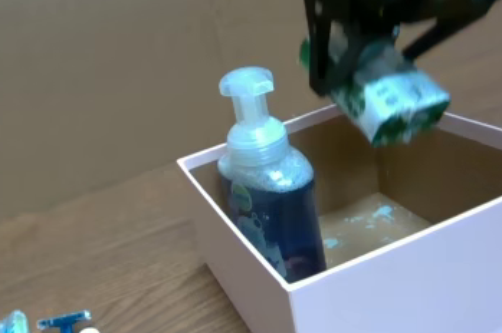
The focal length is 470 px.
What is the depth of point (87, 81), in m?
0.56
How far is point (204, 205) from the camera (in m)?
0.32
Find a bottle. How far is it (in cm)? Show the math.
Pixel: (265, 170)
Edge pixels: (224, 185), (309, 163)
Size in the image = sqrt((309 - 224)^2 + (185 - 163)^2) = 88 px
Real size: about 5.8 cm
Depth = focal length * real size / size in the image = 470 * 5.8 / 88 = 31.0 cm
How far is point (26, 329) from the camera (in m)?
0.39
